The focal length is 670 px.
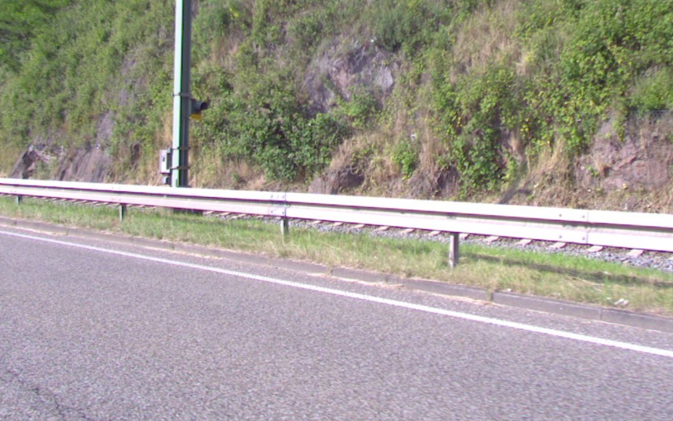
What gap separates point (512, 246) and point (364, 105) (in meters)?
10.9

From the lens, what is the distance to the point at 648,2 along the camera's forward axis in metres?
14.7

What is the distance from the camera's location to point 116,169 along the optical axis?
88.9 ft

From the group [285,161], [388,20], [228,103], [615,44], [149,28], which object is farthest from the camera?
[149,28]

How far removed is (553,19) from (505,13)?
1642mm

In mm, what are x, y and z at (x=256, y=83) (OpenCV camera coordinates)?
(-2700, -4200, 22408)

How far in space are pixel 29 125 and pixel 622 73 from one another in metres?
27.8

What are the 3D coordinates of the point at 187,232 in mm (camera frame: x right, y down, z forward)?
(-2187, 299, 9946)

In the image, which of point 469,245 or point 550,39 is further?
point 550,39

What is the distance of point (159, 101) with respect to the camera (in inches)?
990

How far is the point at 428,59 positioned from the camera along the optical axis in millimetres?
18860

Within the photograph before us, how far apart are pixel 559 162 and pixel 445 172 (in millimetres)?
3427

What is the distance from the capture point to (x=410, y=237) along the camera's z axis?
9.80 m

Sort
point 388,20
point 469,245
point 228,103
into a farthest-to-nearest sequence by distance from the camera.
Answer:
1. point 228,103
2. point 388,20
3. point 469,245

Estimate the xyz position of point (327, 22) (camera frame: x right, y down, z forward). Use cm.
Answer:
(-30, -625, 2228)

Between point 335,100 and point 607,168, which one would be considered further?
point 335,100

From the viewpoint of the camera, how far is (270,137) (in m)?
21.4

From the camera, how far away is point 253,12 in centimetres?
2433

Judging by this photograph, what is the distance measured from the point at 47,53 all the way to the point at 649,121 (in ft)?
93.8

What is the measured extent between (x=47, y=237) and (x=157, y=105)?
15627mm

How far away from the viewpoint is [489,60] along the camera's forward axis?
17.4 metres

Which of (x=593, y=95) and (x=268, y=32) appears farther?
(x=268, y=32)

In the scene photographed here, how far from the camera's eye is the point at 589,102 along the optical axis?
49.5ft
